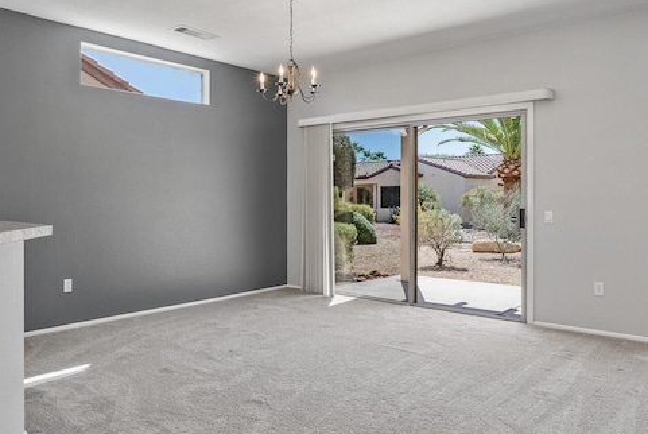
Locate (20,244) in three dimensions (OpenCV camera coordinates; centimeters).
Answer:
(-150, 14, 252)

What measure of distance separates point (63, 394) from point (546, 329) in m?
4.11

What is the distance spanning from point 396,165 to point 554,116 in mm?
1784

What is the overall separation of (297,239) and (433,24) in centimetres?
330

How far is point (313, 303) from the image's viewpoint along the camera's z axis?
6058 mm

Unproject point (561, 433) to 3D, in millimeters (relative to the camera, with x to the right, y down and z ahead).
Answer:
(1216, 1112, 2809)

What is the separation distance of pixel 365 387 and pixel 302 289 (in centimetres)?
353

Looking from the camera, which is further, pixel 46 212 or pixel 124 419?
pixel 46 212

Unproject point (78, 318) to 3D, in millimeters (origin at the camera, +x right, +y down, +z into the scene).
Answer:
(-2340, 970, 4900)

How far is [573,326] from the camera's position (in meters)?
5.00

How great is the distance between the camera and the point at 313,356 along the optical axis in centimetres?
405

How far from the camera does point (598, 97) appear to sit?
4799mm

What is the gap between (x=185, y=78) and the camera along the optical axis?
5.89 m

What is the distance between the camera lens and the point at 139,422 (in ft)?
9.18

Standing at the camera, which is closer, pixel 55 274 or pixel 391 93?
pixel 55 274

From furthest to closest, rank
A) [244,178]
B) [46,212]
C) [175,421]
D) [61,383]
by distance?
1. [244,178]
2. [46,212]
3. [61,383]
4. [175,421]

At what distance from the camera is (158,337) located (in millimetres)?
4483

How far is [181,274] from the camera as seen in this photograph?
5778mm

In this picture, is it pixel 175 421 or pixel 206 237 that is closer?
pixel 175 421

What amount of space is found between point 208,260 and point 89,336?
1793 mm

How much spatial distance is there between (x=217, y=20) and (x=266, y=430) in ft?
11.6

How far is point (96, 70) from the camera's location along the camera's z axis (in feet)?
16.6

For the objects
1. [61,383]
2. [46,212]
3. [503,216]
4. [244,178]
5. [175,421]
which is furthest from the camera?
[244,178]
